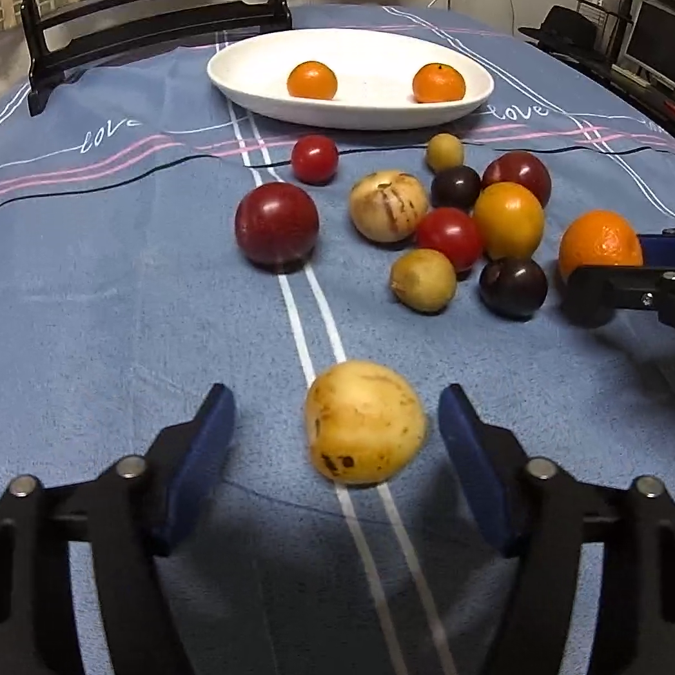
Q1. To list the red fruit at (448, 231) after the large dark-red fruit at (276, 216) when naming things across the image from one edge to the other, which edge, left or right, do you begin at?
A) left
B) right
A1. A

Q2. To keep the large dark-red fruit at (276, 216) from colliding with the red fruit at (448, 231), which sideways direction in the image should it not be moved, right or left?
A) left
B) right
A2. B

Q3. If a sonar at the camera pinged, whose echo would come back first, the speckled yellow fruit at (361, 412) or the large dark-red fruit at (276, 216)?
A) the large dark-red fruit
B) the speckled yellow fruit
A3. B

